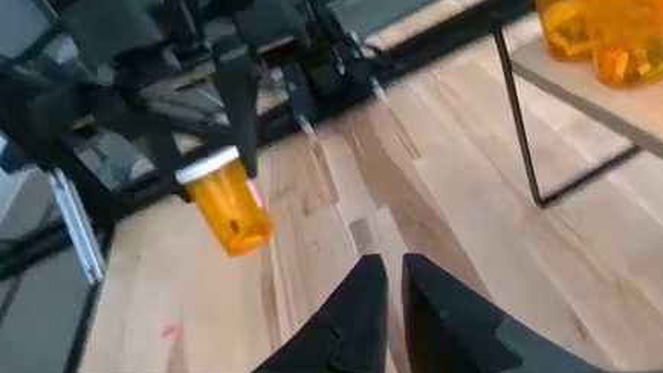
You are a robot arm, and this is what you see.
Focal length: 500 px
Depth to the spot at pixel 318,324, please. That's 7.1 cm.
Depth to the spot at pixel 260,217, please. That's 37.4 cm.
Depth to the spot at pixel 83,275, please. That's 64.4 cm.
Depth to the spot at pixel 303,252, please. That's 49.7 cm.
